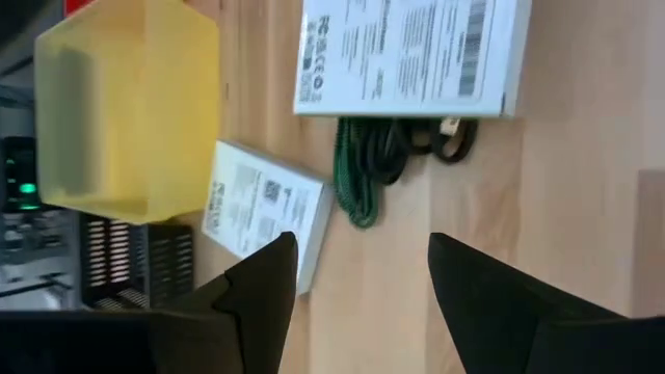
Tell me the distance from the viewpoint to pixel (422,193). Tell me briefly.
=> It's 197mm away.
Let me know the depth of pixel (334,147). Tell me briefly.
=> That's 231mm.
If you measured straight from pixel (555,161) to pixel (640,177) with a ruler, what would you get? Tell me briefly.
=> Looks like 31mm.
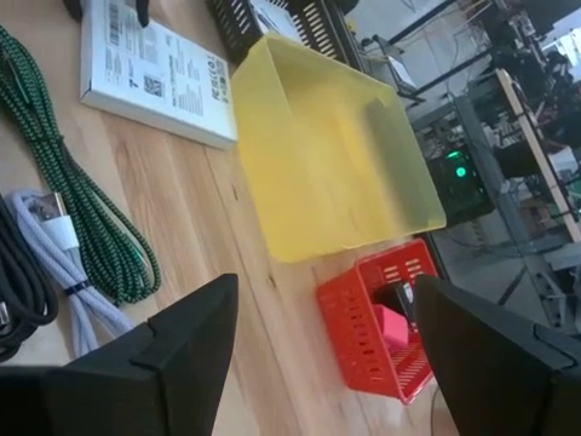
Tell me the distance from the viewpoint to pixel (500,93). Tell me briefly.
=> It's 2626mm away.
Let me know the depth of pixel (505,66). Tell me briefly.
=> That's 2653mm.
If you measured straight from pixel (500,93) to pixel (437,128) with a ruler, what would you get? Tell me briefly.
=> Looks like 489mm.
